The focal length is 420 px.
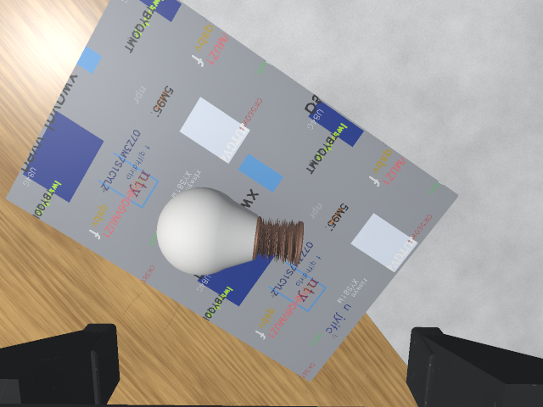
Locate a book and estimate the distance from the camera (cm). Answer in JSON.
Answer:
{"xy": [243, 142], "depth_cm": 25.2}

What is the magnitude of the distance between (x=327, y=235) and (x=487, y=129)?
121 mm

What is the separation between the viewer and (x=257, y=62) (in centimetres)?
24.1

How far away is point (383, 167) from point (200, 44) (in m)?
0.13

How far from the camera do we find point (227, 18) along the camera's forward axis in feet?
0.83

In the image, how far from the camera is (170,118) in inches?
9.81

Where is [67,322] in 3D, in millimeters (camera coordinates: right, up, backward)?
(-146, -85, -302)

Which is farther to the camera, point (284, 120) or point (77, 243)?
point (77, 243)

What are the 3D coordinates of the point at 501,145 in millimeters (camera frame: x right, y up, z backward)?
(145, 37, -268)

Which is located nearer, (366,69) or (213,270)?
(213,270)

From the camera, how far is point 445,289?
0.29m

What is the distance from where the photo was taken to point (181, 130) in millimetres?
251

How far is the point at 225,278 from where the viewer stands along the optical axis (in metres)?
0.27

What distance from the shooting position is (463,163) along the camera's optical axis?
0.27 metres

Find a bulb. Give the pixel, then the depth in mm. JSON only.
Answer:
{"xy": [221, 233], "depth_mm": 218}

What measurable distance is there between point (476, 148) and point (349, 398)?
0.20 metres

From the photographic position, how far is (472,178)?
10.76 inches

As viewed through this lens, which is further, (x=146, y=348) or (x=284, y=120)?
(x=146, y=348)

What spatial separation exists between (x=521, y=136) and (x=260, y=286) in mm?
191
